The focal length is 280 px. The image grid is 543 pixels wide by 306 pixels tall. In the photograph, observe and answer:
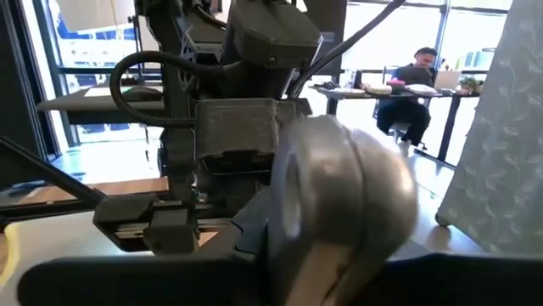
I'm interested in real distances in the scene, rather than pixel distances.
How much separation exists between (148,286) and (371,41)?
393.2cm

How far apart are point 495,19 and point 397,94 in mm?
2304

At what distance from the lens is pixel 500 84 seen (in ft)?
4.76

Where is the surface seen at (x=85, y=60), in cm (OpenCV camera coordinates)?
(-198.7, -99.0, 290.3)

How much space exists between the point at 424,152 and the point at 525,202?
7.358ft

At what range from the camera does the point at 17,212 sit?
0.51m

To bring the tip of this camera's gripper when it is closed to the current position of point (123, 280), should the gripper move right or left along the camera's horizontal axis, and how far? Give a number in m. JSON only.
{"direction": "left", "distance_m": 0.029}

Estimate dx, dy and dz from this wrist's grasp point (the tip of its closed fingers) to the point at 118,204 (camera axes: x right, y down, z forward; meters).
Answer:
(-0.118, 0.017, 0.082)

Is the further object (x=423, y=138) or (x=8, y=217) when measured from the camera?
(x=423, y=138)

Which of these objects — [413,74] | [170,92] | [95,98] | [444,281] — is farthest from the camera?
[413,74]

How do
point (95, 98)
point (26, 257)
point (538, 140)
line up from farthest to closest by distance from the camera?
point (538, 140) > point (95, 98) > point (26, 257)

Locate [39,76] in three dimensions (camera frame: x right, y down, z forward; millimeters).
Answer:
(-2206, -728, 2582)

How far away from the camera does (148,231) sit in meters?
0.18

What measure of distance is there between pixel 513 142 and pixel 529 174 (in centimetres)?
17.3

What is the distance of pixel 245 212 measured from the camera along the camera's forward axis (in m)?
0.08

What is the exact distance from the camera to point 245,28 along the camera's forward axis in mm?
173

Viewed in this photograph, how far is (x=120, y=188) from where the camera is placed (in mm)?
616

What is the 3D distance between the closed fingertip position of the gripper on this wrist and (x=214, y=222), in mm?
104

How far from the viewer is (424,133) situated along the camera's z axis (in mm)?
3238

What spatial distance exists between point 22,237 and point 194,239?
39.8 cm

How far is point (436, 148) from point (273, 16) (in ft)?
12.07

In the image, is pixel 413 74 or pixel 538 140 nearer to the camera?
pixel 538 140

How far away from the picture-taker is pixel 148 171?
2524 mm

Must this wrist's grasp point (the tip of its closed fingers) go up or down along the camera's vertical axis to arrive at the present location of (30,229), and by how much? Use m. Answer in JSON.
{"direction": "down", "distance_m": 0.102}

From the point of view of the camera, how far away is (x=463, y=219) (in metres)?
1.68

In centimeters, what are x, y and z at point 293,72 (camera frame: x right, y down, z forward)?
(1.6, -5.6, 18.9)

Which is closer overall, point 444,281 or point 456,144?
point 444,281
